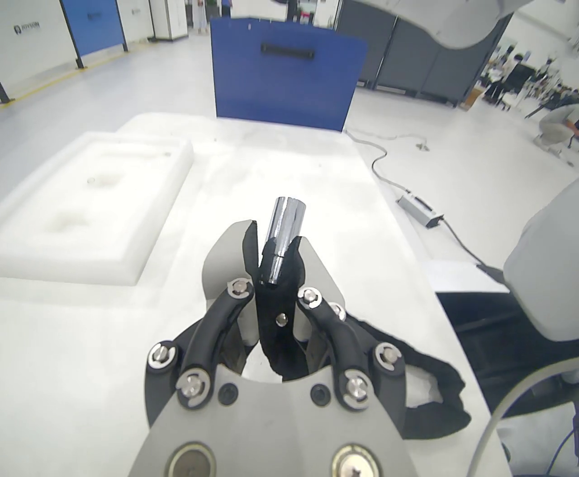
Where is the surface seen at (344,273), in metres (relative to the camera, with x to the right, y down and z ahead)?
(0.091, 0.042, 0.291)

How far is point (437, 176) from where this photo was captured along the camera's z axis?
183.5cm

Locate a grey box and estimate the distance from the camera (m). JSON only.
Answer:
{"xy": [415, 208], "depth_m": 1.386}

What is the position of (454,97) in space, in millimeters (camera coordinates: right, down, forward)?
(3081, -2520, 3498)

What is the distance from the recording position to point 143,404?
17.3 cm

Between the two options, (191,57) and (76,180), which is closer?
(76,180)

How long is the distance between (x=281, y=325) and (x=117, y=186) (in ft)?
1.105

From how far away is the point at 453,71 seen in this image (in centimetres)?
321.5

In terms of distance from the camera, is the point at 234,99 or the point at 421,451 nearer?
the point at 421,451

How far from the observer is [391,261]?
1.034ft

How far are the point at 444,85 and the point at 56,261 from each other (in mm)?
5137

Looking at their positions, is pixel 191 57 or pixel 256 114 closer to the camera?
pixel 256 114

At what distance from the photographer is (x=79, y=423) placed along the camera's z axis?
0.511 ft

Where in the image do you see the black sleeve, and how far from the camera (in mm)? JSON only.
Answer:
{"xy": [434, 392], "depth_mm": 203}

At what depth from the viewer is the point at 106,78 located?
8.664ft

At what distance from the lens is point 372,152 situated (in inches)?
77.97

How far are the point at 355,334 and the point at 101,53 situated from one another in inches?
227.89

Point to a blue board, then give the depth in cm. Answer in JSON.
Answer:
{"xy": [290, 82], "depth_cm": 58.9}

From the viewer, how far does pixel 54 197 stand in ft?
0.926

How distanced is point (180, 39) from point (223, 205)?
714.5 centimetres
